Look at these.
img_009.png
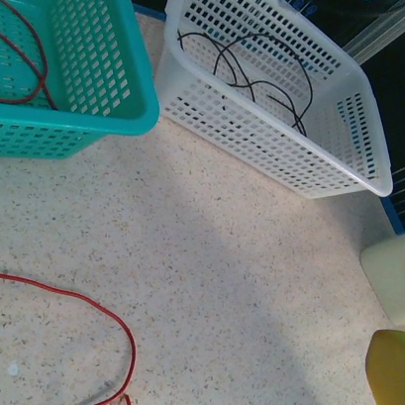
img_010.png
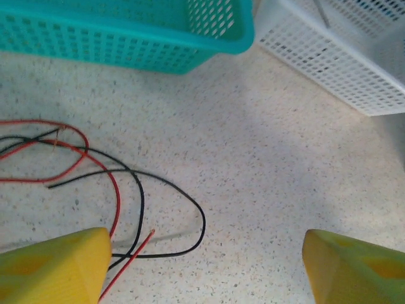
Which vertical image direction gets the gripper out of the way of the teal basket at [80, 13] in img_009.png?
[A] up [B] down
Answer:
B
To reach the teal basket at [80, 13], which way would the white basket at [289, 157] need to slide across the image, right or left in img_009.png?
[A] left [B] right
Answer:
A
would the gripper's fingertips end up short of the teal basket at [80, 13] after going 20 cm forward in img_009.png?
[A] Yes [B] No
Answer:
A
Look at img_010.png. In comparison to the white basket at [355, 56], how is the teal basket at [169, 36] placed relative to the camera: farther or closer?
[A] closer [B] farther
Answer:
A
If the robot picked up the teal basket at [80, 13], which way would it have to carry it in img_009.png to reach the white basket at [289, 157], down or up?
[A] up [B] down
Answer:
B
